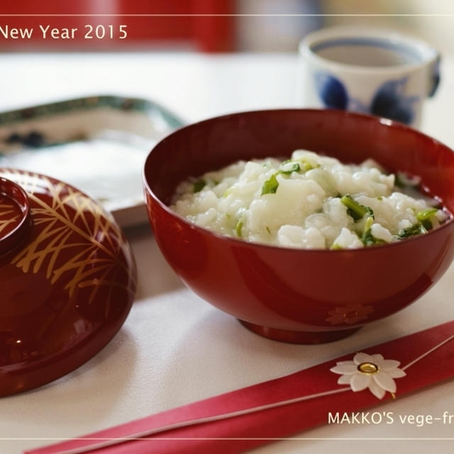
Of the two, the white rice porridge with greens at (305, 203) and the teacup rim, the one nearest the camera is the white rice porridge with greens.
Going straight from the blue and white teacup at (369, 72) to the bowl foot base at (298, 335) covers 0.160m.
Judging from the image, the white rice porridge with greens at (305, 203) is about 0.107m long.
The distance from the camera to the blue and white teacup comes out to 0.503m.
